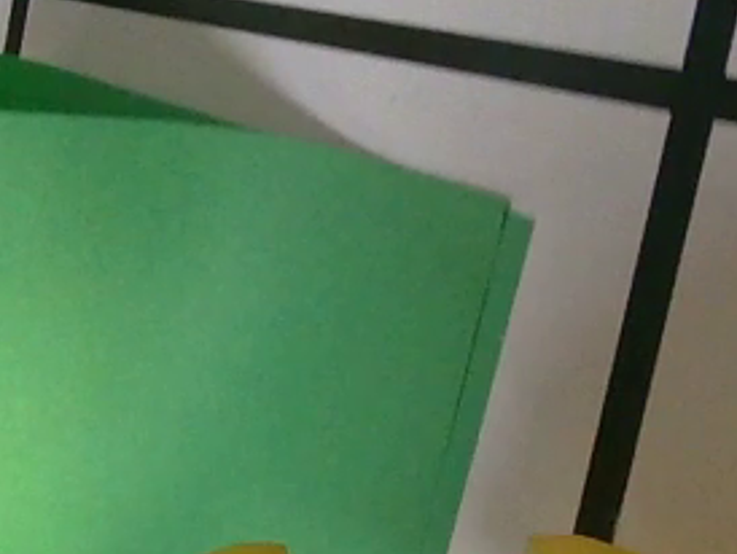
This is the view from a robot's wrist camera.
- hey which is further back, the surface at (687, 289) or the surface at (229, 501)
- the surface at (229, 501)
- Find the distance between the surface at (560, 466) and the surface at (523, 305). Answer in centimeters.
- 1.6 centimetres
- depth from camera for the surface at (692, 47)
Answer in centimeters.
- 9.2 centimetres
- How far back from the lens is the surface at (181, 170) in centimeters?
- 12.0 centimetres
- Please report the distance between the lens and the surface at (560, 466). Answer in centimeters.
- 10.1 centimetres
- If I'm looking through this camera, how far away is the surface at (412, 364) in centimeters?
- 11.0 centimetres
